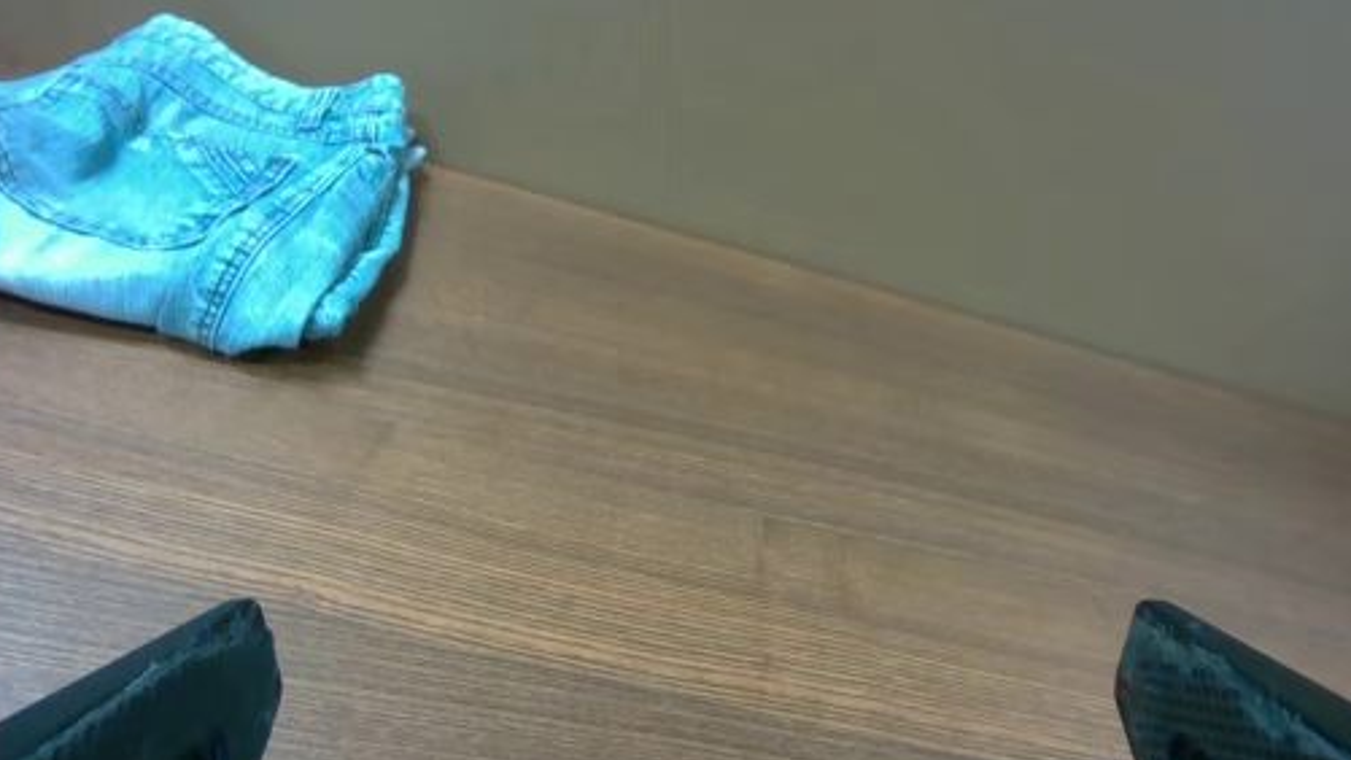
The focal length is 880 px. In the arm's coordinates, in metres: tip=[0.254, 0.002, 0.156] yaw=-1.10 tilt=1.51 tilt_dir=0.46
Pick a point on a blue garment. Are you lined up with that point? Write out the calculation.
Blue garment: at (160, 190)
Where the gripper would land, going straight down: below the image
Error right in the image ≈ -0.232 m
Error up in the image ≈ 0.330 m
Image right, in the arm's axes = (cos(yaw), sin(yaw)) = (cos(-1.10), sin(-1.10)) = (0.454, -0.891)
Image up, in the arm's axes = (-sin(yaw), cos(yaw)) = (0.891, 0.454)
Move = error right · image right + error up · image up = -0.232 · (0.454, -0.891) + 0.330 · (0.891, 0.454) = (0.189, 0.357) m
Goal = tip + move = (0.254, 0.002) + (0.189, 0.357) = (0.443, 0.359) m
Distance to move = √(0.189² + 0.357²) = 0.404 m
Lined up (within 0.02 m)? 0.404 ≥ 0.02, so no
